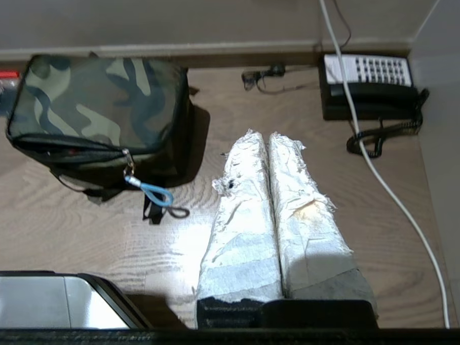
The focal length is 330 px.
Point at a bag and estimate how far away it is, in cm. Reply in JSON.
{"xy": [100, 117], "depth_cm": 59.6}
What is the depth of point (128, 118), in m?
0.59
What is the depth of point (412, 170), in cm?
71.1
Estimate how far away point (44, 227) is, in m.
0.70
